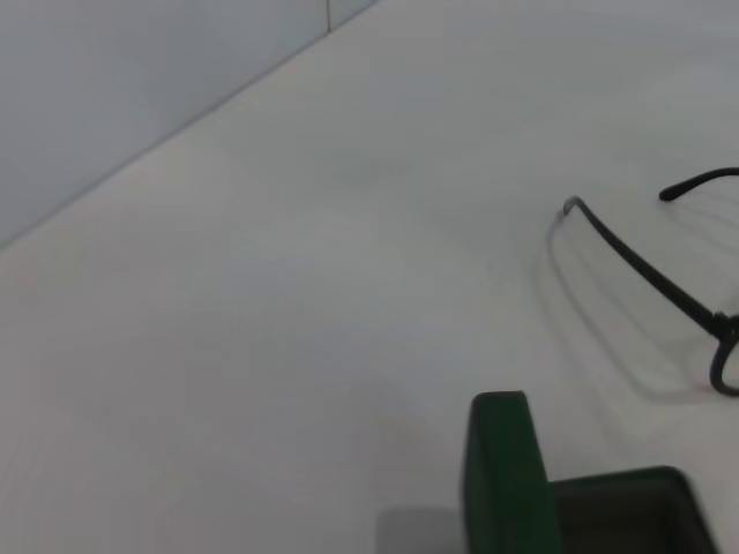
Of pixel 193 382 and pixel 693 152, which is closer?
pixel 193 382

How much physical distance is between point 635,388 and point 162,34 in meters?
0.33

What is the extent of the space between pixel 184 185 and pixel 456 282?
7.20 inches

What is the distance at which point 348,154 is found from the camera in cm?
45.7

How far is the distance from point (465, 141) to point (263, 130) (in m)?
0.14

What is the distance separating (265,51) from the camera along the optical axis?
50.7 centimetres

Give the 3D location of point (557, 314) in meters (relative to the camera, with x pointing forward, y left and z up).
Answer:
(0.351, -0.097, -0.017)

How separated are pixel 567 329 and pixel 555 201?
0.10 meters

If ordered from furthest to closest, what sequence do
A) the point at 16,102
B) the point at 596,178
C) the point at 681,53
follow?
the point at 681,53, the point at 596,178, the point at 16,102

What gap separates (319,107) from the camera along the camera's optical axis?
0.50 m

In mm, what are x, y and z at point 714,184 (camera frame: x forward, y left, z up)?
(426, -211, 58)

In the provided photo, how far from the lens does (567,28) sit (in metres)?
0.58

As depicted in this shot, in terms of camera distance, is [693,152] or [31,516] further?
[693,152]

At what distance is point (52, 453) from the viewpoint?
0.981 ft

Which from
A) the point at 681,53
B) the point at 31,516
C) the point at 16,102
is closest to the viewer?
the point at 31,516

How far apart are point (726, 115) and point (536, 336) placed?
0.26 m

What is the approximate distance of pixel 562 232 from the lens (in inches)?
15.59

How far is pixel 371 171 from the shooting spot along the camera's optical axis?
443 millimetres

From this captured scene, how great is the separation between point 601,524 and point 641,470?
0.089 ft

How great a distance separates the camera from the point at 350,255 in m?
0.39

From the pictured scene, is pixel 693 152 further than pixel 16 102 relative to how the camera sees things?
Yes

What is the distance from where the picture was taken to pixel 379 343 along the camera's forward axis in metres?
0.34

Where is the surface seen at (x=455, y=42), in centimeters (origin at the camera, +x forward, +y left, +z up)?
(56.5, -7.5, 19.0)
